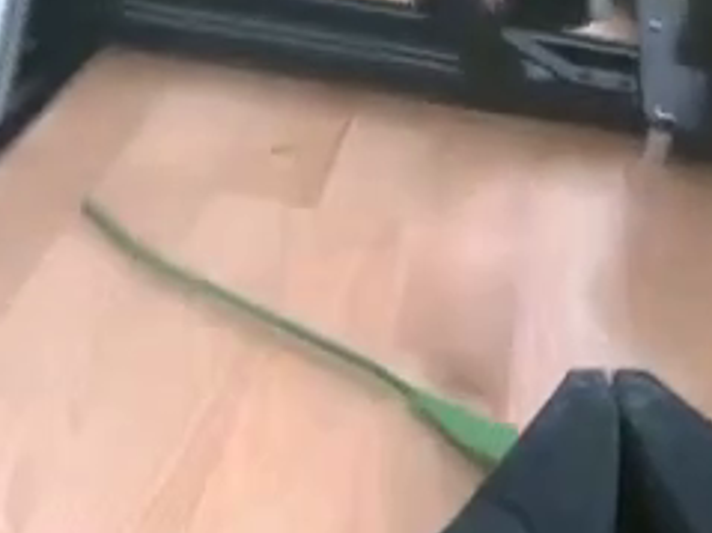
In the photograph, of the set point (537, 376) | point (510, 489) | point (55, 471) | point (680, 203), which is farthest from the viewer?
point (680, 203)

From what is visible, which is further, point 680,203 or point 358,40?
point 358,40

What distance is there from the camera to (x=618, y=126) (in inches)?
19.50

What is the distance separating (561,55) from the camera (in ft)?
1.680

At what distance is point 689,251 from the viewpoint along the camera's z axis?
0.426 metres

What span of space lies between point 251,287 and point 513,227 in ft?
0.391

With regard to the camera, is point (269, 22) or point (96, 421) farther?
point (269, 22)

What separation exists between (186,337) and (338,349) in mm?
55

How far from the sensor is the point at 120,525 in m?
0.308

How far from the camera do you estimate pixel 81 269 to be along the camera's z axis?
0.398 metres

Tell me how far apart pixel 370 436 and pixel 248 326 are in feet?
0.229

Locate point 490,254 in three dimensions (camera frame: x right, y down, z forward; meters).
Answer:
(0.059, -0.005, 0.417)

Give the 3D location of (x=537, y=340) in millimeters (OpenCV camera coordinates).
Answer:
(72, 29, 377)

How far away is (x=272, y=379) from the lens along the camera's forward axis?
14.05 inches

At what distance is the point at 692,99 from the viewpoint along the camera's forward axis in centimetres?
48.5

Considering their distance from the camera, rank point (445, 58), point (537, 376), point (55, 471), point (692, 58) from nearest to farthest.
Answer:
point (692, 58)
point (55, 471)
point (537, 376)
point (445, 58)

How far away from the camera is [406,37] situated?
1.699ft

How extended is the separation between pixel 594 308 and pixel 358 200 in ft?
0.384

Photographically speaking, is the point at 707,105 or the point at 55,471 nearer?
the point at 55,471

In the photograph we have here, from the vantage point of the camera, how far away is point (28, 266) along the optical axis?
398 millimetres

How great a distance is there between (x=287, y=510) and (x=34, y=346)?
4.53 inches

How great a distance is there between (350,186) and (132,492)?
18.2 cm

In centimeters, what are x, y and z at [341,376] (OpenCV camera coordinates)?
(-0.4, 4.0, 35.9)
